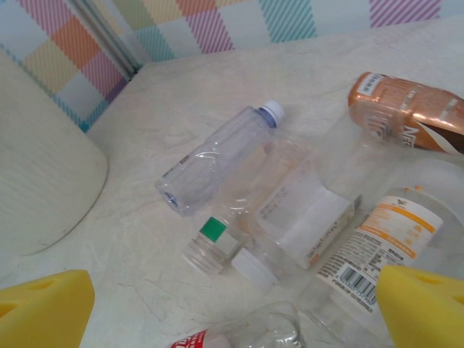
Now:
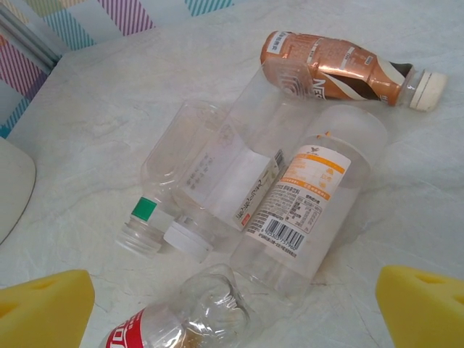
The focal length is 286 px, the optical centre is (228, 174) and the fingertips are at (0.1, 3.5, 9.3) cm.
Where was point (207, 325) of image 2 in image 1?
out of view
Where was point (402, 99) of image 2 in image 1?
out of view
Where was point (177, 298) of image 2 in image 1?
[242, 330]
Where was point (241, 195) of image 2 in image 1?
[315, 235]
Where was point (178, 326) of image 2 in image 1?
out of view
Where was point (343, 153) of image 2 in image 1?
[434, 211]
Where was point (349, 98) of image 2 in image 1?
[441, 151]
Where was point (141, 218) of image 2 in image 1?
[209, 238]
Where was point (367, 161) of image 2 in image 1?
[462, 224]
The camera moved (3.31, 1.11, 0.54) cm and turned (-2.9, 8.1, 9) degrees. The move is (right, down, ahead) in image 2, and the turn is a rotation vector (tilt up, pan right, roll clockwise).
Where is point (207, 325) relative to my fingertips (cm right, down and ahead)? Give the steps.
Match in image 1: out of view, so can't triangulate
Depth by eye ≈ 19.3 cm
Right of the camera = (x − centre x) × depth / focal length = (207 − 228) × 19.3 / 286 = -1.4 cm
Down from the camera = (y − centre y) × depth / focal length = (325 − 174) × 19.3 / 286 = 10.2 cm
From the fingertips = (right, down, depth) − fingertips = (-1.4, 10.2, 19.3) − (0.1, 3.5, 9.3) = (-1.5, 6.7, 10.0) cm
Between the fingers? no
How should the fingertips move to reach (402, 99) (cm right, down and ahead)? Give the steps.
Match in image 1: out of view, so can't triangulate
Depth by eye ≈ 24.6 cm
Right of the camera ≈ 15.2 cm
Down from the camera ≈ -6.6 cm
From the fingertips = (right, down, depth) − fingertips = (15.2, -6.6, 24.6) − (0.1, 3.5, 9.3) = (15.1, -10.1, 15.3) cm
Between the fingers? no
